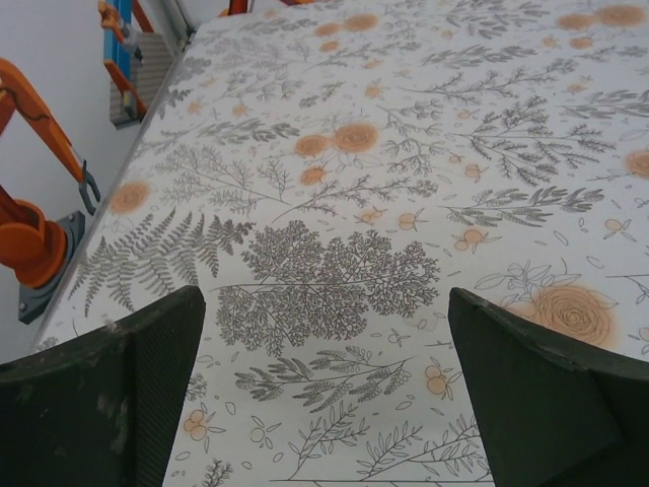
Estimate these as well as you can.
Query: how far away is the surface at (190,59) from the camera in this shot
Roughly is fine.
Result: About 50 cm
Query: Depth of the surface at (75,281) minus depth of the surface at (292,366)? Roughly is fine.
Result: About 8 cm
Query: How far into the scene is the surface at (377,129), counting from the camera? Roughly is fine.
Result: About 36 cm
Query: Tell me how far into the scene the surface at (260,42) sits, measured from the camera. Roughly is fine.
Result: About 49 cm
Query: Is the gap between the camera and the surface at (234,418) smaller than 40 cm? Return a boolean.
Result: True
